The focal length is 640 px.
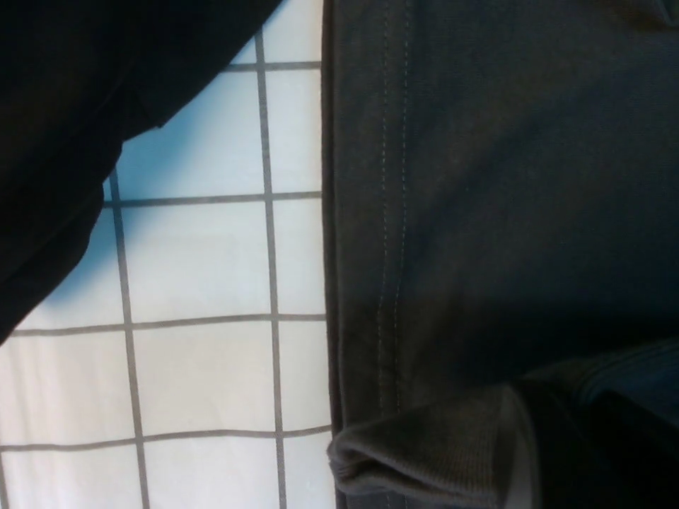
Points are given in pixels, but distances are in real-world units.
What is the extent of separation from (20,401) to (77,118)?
0.367 ft

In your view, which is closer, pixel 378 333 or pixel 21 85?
pixel 21 85

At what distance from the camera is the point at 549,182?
202mm

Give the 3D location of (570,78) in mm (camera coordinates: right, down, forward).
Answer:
(70, -53, 197)

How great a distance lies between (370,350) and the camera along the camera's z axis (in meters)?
0.210

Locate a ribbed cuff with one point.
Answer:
(431, 446)

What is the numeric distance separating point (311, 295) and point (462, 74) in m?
0.084

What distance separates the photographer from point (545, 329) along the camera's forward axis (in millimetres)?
209

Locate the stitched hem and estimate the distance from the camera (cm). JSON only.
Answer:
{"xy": [392, 212], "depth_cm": 20.1}

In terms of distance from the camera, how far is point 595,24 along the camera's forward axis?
196mm

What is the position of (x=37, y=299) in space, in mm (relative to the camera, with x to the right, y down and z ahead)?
(-84, 13, 176)

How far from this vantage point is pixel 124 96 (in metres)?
0.163

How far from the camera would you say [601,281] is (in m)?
0.208

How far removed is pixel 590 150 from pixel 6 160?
0.536 ft

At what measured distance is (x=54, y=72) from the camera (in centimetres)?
13.7

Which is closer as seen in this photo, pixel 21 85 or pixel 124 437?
pixel 21 85

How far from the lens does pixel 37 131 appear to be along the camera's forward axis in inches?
5.39

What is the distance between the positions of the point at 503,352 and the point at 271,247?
0.272 ft

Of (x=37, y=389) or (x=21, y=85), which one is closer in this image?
(x=21, y=85)
